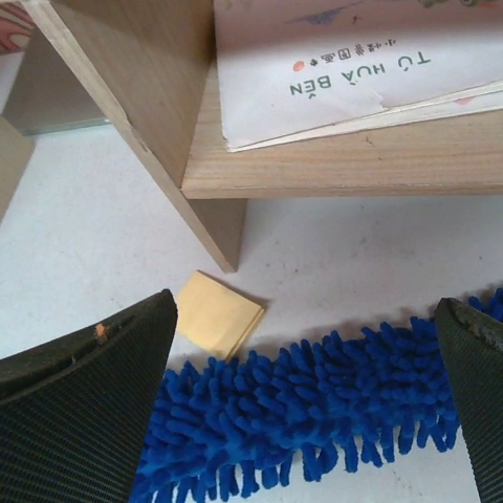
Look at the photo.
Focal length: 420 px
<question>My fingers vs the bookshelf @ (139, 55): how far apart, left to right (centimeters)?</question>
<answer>8.3 left</answer>
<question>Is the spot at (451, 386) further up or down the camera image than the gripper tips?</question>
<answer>down</answer>
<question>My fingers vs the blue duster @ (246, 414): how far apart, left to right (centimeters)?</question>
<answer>3.8 left</answer>
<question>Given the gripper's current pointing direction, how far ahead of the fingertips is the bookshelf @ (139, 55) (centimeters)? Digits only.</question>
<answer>12.2</answer>
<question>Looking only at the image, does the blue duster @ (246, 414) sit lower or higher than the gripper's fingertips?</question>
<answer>lower</answer>
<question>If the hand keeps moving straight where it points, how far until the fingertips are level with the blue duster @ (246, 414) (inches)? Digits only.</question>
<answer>0.2</answer>
